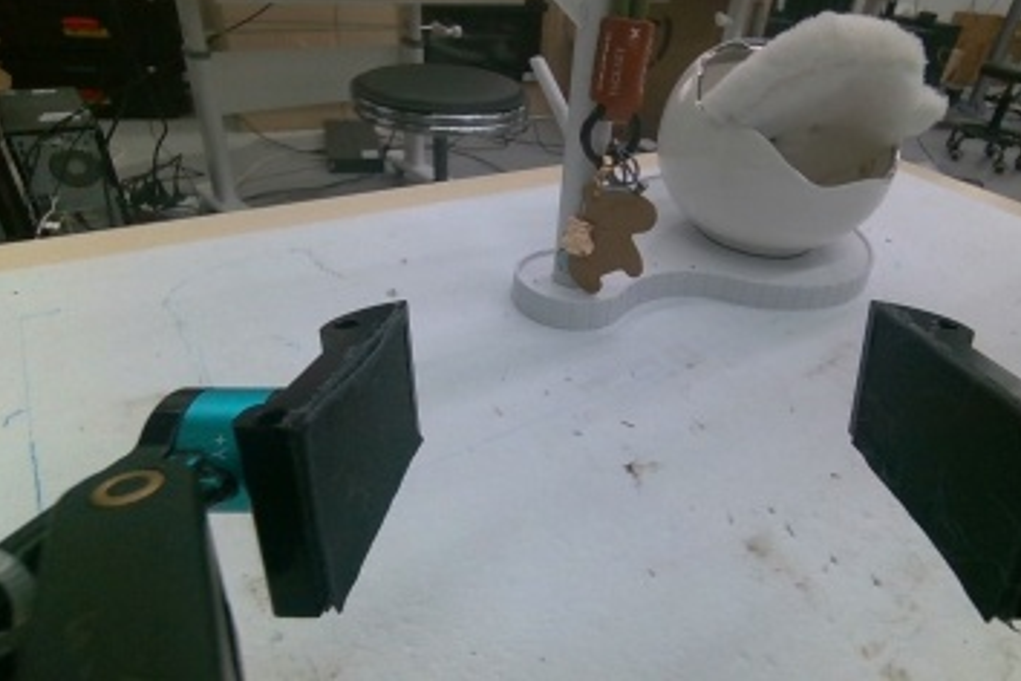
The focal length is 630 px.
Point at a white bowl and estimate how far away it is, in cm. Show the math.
Position in the image: (751, 200)
Opposite edges: (673, 93), (851, 230)
Apparent span = sqrt((851 - 673)**2 + (230 - 93)**2) = 225 px
Physical span ~ 12.4 cm
Depth = focal length * physical span / apparent span = 630 * 12.4 / 225 = 34.7 cm
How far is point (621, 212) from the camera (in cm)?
28.1
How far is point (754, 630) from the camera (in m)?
0.184
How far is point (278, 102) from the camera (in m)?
1.641
